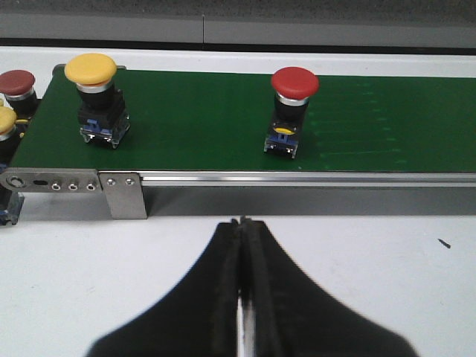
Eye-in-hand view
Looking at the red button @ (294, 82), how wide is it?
Close to 3.8 cm.
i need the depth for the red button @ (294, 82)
29.8 cm from the camera.
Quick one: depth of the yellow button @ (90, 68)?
About 28.3 cm.
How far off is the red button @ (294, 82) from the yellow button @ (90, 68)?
It's about 16.1 cm.
